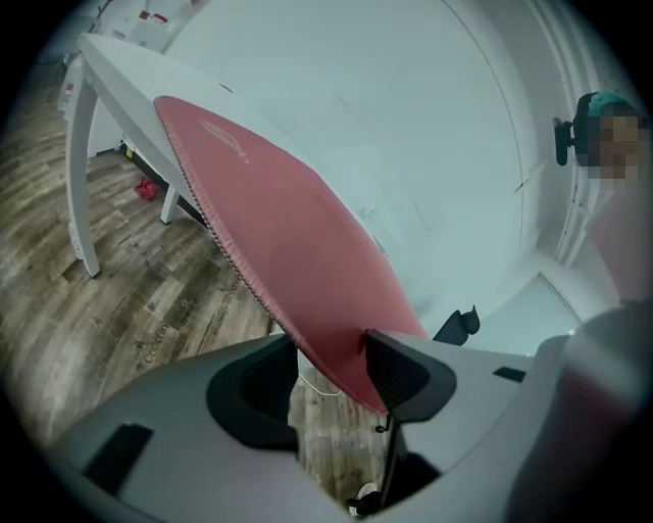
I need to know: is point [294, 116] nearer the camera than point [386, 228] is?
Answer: yes
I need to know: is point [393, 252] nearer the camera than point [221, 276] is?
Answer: no
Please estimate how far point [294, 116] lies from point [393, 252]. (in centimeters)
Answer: 98.1
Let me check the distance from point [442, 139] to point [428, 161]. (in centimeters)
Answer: 16.5
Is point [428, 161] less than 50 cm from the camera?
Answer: no
